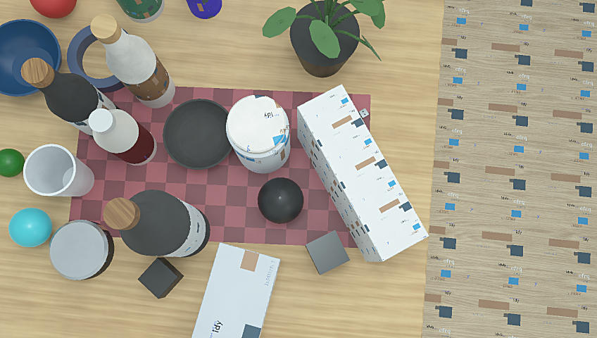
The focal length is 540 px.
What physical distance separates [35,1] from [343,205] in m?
0.549

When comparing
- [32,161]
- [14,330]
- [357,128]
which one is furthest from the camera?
[14,330]

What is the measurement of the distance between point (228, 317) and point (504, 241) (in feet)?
3.254

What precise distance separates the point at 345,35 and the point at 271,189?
0.240 metres

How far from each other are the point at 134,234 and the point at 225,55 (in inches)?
14.91

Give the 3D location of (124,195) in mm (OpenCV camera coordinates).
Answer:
(-261, 40, 817)

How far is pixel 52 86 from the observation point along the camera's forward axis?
2.067 ft

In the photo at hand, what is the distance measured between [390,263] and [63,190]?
1.534ft

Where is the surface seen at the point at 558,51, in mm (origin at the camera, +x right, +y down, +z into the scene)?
(754, -342, 1577)

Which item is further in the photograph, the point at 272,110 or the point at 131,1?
the point at 131,1

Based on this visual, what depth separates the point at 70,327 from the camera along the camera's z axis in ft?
2.574

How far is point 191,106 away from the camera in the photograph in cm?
82.2

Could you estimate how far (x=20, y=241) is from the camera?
759 millimetres

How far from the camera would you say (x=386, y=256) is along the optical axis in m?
0.640

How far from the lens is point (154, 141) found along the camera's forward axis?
81.8 centimetres

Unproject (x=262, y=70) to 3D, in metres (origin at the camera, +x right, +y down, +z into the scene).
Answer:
(-0.057, -0.155, 0.851)

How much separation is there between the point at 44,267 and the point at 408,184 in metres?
0.554

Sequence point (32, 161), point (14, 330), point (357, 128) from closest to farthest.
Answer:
point (357, 128) < point (32, 161) < point (14, 330)

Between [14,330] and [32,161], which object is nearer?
[32,161]

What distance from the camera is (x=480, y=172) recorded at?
1.516 meters

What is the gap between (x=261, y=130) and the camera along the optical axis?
67.9 centimetres

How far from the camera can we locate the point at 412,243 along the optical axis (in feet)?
2.110
